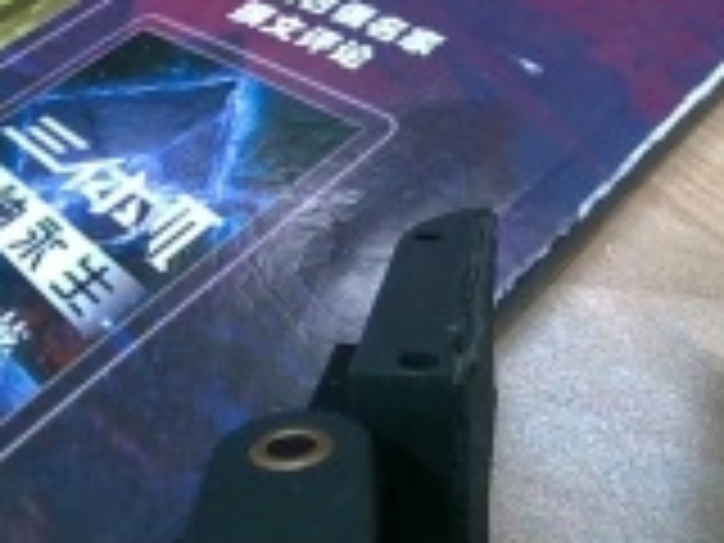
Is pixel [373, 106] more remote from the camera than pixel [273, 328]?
Yep
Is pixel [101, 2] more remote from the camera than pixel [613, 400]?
Yep
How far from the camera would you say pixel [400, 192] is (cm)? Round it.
11
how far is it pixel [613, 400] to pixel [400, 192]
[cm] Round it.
3
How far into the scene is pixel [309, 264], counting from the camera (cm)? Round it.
11
